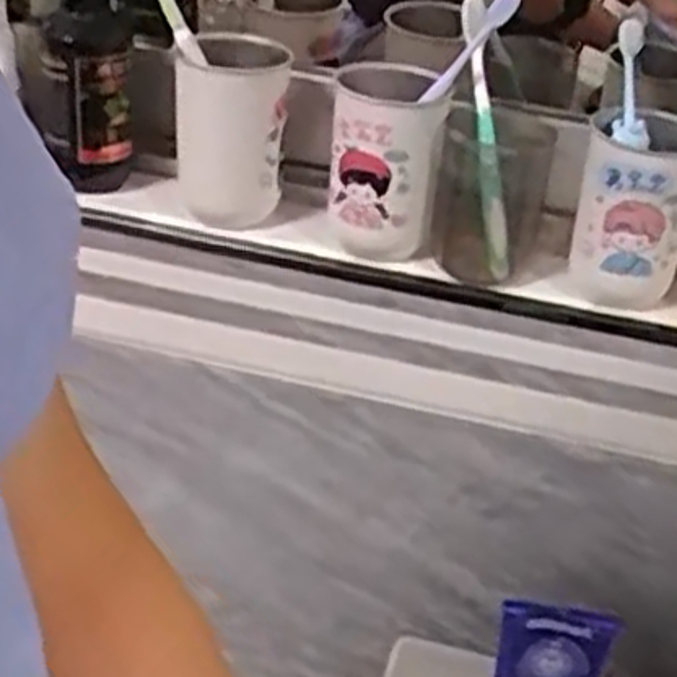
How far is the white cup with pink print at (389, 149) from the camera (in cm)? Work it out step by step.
Edge pixels: (394, 63), (382, 260)
Physical span ≈ 13.2 cm
Span in pixels = √((394 - 382)² + (260 - 63)²) = 197 px
Focal length ≈ 1150 px
Distance = focal length · physical span / span in pixels = 1150 · 13.2 / 197 = 77.1 cm
